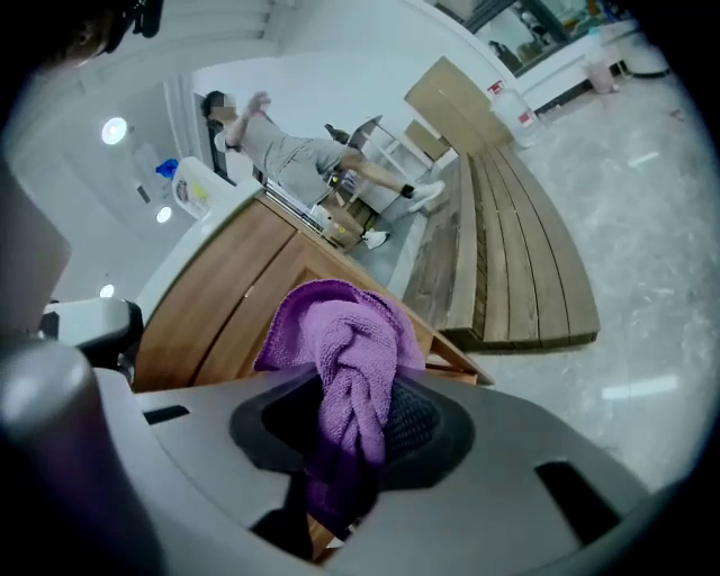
**Is it the case that the spot at pixel (389,127) is closer to the camera than the spot at pixel (449,375)?
A: No
B: Yes**
A

**How much further from the lens than the spot at pixel (465,263) is the spot at pixel (486,212)?
A: 6.8 cm
B: 4.1 cm
C: 11.1 cm
D: 18.1 cm**
D

**Please compute the straight-line distance between the spot at pixel (465,263) and the spot at pixel (486,212).
A: 47.0 cm
B: 93.9 cm**
A

**Could you estimate how far the spot at pixel (288,226) is from the camera?
A: 30.9 cm
B: 20.6 cm**
B

